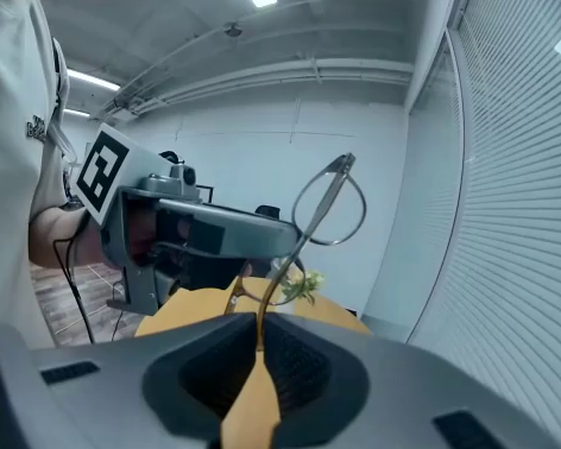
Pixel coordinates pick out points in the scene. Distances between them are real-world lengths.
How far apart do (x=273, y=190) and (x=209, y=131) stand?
69.24 inches

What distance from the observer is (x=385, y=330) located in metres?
1.02

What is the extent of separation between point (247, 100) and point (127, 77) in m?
3.23

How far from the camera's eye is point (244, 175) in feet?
8.43

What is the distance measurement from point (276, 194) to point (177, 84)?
323.9 centimetres

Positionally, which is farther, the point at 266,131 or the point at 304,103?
the point at 266,131

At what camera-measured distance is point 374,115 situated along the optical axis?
185.2cm

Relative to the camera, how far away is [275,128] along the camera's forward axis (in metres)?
2.36

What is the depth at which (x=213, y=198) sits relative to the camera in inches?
110.59

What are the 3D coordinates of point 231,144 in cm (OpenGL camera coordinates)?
(-77.4, 130.1, -266.2)

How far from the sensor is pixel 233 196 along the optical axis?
265.0 cm

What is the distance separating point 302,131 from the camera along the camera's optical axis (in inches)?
87.19

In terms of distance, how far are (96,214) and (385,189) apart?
220.5 centimetres

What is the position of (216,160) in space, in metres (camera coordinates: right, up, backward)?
(-1.050, 1.075, -2.776)

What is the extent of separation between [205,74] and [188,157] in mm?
1622

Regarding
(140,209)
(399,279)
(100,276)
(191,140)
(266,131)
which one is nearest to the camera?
(140,209)

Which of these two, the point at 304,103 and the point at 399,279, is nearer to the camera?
the point at 399,279

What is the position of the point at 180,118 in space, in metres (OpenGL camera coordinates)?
(-2.146, 2.360, -3.199)

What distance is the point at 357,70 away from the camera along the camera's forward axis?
1.49 metres

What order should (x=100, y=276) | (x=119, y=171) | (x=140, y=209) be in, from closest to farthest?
1. (x=119, y=171)
2. (x=140, y=209)
3. (x=100, y=276)

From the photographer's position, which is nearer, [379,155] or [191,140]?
[379,155]

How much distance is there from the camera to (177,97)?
8.208ft

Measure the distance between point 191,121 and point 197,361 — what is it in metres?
4.05
